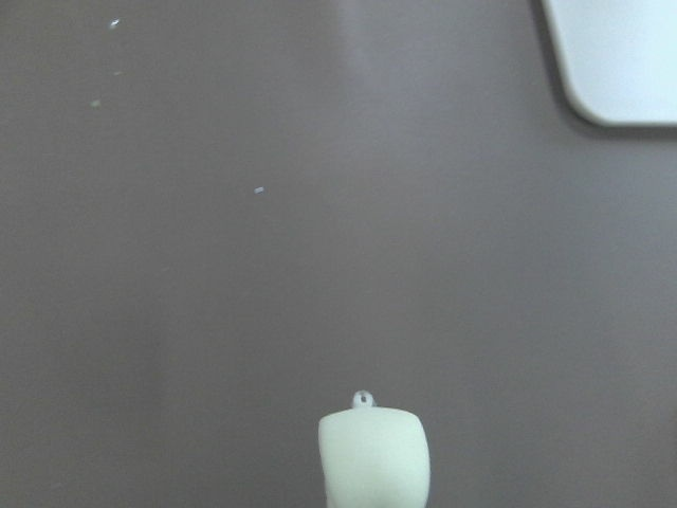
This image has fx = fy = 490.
what depth is point column 122, row 241 at
In centimeters, please. A rough figure will do.
29

Is point column 614, row 230 or is point column 622, row 490 the farther one from the camera?
point column 614, row 230

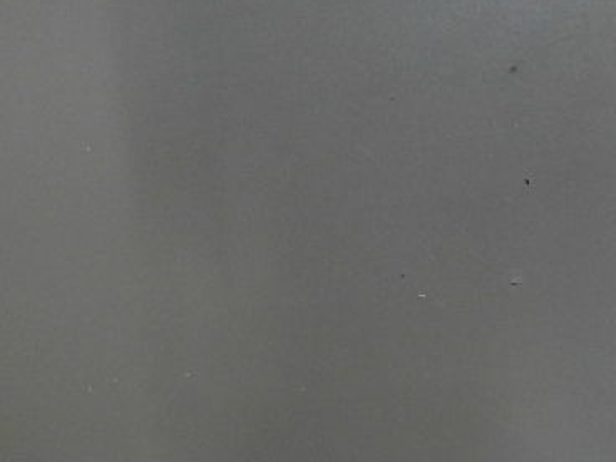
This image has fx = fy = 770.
what depth is point column 491, row 251 at
In centimeters, please. A rough figure will do.
34

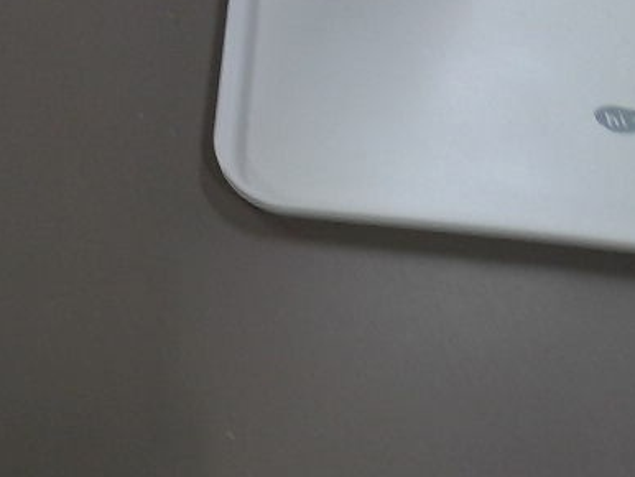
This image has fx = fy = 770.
what depth is point column 74, row 208 at
In centimeters, please. A rough figure will do.
33

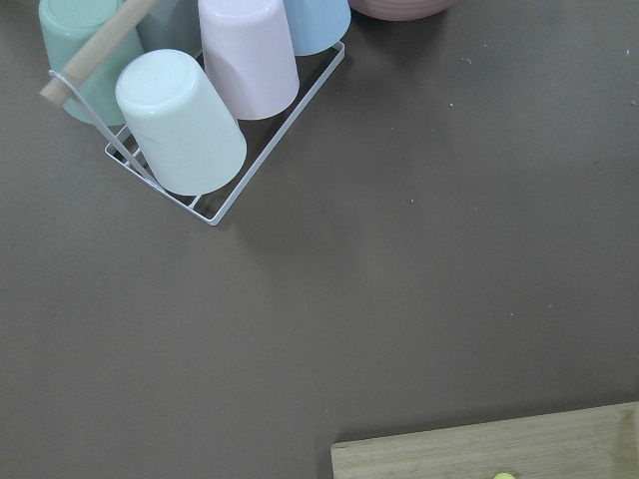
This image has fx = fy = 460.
what depth is point column 155, row 425 at
In centimeters, please. A rough figure will do.
39

